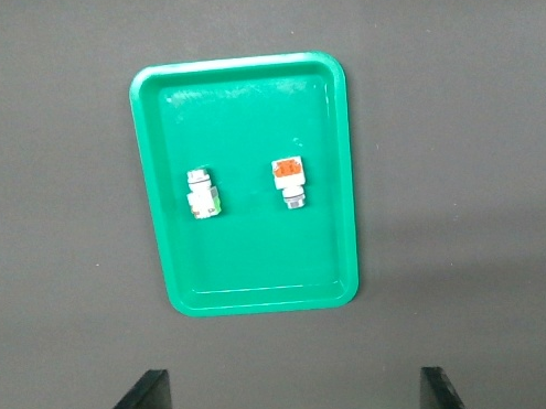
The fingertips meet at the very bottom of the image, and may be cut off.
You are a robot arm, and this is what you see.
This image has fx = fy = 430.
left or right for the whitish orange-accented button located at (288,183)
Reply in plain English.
The whitish orange-accented button located at (288,183) is positioned to the gripper's left.
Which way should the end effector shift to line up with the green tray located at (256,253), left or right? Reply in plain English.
The green tray located at (256,253) lies to the gripper's left.
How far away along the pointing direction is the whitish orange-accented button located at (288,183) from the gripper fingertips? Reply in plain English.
The forward distance from the fingertips along the approach axis to the whitish orange-accented button located at (288,183) is 38.7 cm.
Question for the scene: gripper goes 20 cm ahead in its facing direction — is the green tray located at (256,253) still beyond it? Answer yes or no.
yes
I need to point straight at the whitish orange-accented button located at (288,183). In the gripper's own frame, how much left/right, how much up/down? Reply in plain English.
To line the gripper up with the whitish orange-accented button located at (288,183) in its own frame, it should move 3.6 cm to the left and 9.4 cm up.
